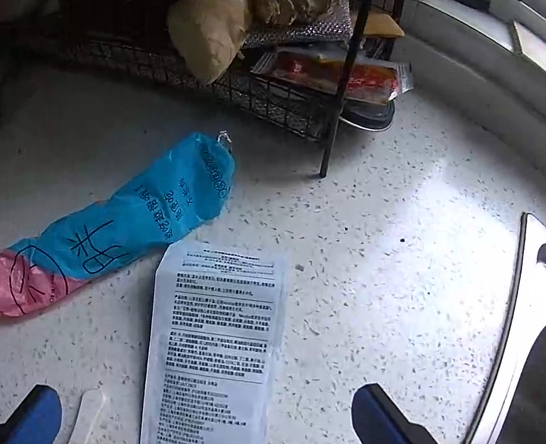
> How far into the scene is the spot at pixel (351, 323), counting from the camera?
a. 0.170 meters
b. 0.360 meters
a
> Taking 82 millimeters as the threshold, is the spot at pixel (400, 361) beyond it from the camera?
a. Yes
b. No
a
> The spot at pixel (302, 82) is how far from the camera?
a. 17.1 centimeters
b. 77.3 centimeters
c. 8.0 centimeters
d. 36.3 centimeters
a
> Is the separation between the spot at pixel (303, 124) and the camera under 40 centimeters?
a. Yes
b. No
a
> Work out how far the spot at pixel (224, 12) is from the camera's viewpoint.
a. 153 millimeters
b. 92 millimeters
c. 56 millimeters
a
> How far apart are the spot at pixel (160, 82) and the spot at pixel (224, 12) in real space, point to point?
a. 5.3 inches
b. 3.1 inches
a
